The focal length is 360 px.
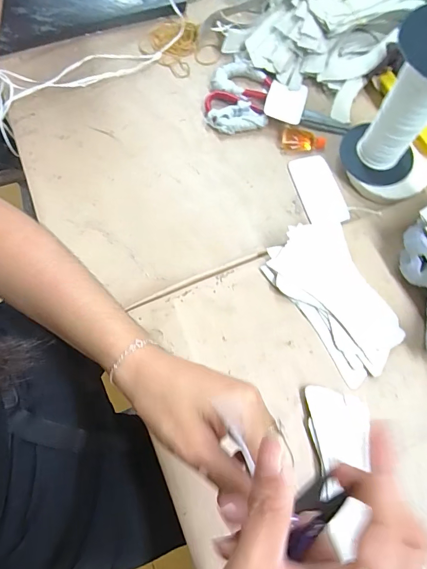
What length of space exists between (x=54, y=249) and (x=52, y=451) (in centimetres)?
20.2

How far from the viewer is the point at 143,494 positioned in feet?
1.572

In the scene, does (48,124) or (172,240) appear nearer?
(172,240)

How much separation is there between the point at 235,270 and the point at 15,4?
1.802ft

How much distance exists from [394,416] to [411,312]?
4.58 inches

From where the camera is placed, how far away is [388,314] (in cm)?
39.6

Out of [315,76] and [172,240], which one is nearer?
[172,240]

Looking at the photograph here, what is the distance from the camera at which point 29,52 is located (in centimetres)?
55.2

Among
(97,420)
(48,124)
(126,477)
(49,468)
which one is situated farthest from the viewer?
(48,124)

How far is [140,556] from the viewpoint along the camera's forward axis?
484mm

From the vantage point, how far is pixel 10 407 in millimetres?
340

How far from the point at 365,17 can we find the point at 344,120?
0.167 m

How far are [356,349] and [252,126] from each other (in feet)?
1.108

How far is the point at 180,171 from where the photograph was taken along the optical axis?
494 millimetres

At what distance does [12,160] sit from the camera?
694 mm

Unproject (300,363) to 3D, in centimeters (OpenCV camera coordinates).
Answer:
(9.2, 8.4, 38.2)

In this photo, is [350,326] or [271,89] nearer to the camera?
[350,326]

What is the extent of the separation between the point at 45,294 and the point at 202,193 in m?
0.272

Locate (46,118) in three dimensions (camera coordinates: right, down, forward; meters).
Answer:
(-0.243, -0.242, 0.521)

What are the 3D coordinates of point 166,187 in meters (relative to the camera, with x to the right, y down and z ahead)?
(-0.063, -0.132, 0.487)

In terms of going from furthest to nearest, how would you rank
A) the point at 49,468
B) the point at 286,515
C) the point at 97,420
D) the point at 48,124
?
the point at 48,124 > the point at 97,420 > the point at 49,468 > the point at 286,515

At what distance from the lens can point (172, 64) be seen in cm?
55.7

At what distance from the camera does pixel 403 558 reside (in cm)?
15.4
